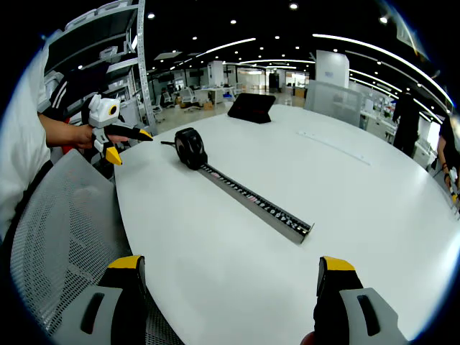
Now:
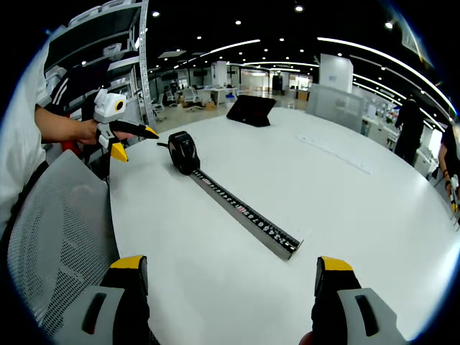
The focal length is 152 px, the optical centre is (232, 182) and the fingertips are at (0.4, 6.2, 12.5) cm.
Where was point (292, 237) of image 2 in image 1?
[303, 222]
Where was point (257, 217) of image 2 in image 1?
[268, 205]
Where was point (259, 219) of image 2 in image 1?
[271, 207]
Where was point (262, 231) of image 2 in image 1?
[274, 217]
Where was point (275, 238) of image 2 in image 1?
[287, 223]
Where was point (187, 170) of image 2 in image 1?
[195, 165]
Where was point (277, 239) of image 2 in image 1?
[289, 224]
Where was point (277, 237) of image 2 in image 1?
[288, 222]
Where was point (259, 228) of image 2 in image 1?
[271, 215]
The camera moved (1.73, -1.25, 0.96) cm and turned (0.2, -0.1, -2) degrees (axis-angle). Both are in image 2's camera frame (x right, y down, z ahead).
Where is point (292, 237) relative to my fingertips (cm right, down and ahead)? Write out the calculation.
In image 1: (303, 222)
Lens distortion: too large to triangulate
Estimated depth ≈ 17.5 cm
Right of the camera ≈ 7.8 cm
Down from the camera ≈ 7.1 cm
From the fingertips = (right, down, depth) - fingertips = (7.8, 7.1, 17.5) - (0.4, 6.2, 12.5) = (7.4, 0.9, 5.0) cm
Between the fingers? no
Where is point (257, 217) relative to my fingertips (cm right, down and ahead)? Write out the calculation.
In image 1: (268, 205)
Lens distortion: too large to triangulate
Estimated depth ≈ 21.0 cm
Right of the camera ≈ 3.6 cm
Down from the camera ≈ 5.0 cm
From the fingertips = (right, down, depth) - fingertips = (3.6, 5.0, 21.0) - (0.4, 6.2, 12.5) = (3.2, -1.2, 8.5) cm
Between the fingers? no
